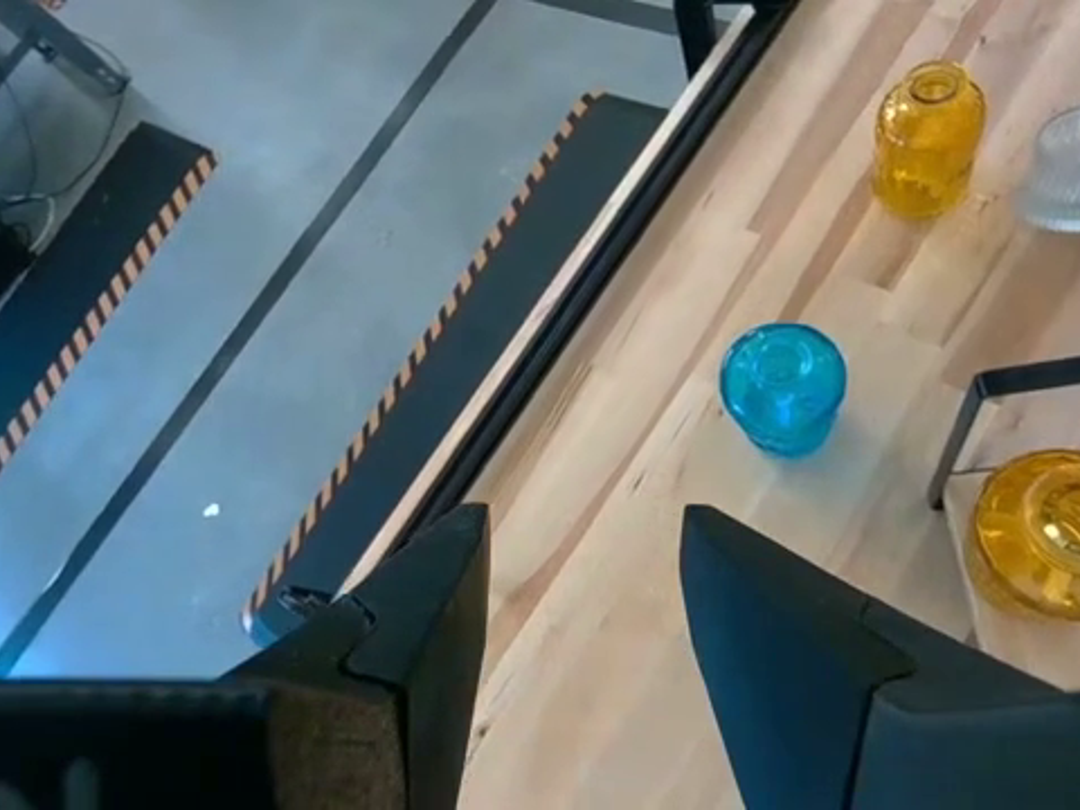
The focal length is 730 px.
[request] length the small amber vase at (x=932, y=111) please
Write numbers in words.
[reply] one hundred two millimetres
[request] From this vantage point, how far off is the small amber vase at (x=932, y=111)? Write numbers in words.
[reply] four hundred thirty millimetres
